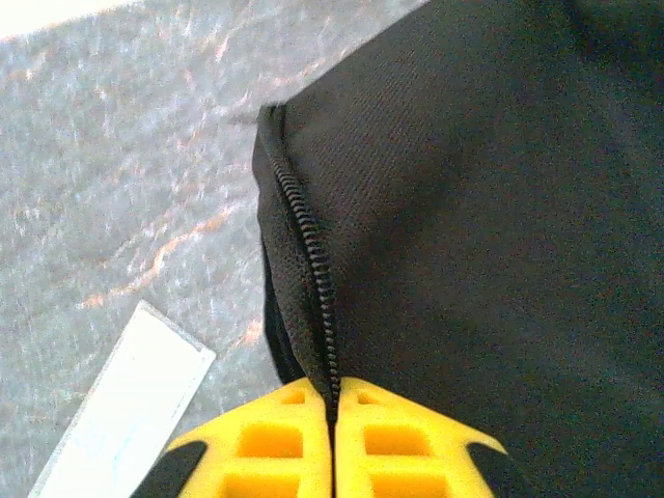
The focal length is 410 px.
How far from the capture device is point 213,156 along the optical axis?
1.178 ft

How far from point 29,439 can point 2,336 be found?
0.105 m

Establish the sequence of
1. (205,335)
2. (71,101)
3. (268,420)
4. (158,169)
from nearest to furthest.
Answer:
(268,420)
(205,335)
(158,169)
(71,101)

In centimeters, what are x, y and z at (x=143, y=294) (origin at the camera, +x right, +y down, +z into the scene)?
(-17.0, 4.3, 35.7)

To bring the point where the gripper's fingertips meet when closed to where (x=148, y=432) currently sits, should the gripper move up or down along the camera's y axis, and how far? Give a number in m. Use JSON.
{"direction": "down", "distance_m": 0.120}

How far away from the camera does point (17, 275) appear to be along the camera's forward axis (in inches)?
15.95

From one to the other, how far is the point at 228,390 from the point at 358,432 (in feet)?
0.919

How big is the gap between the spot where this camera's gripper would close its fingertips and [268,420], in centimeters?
2.6

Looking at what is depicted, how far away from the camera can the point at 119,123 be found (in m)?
0.397

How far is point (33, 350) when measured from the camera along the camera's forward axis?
0.384 meters

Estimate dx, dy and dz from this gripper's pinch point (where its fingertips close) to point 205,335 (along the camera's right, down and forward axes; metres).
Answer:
(-0.108, 0.039, 0.240)

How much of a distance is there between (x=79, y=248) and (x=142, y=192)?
0.281ft

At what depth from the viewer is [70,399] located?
14.28 inches

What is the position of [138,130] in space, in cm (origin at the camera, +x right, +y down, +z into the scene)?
(-19.1, -11.1, 38.9)

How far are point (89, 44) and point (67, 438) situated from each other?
15.47 inches

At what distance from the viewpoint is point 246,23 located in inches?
14.64

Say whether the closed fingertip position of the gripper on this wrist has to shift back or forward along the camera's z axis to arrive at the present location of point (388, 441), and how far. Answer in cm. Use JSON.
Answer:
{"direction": "back", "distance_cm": 2.1}

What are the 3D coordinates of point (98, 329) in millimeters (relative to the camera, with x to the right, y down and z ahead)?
(-217, 76, 366)

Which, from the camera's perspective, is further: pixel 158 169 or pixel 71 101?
pixel 71 101

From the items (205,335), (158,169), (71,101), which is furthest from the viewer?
(71,101)

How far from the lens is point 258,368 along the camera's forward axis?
0.315 metres

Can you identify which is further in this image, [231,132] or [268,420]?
[231,132]

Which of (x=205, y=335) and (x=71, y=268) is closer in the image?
(x=205, y=335)

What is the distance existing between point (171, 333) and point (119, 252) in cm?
9.6

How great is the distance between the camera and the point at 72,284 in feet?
1.255

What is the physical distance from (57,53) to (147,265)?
10.91 inches

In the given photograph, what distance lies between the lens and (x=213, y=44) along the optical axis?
379mm
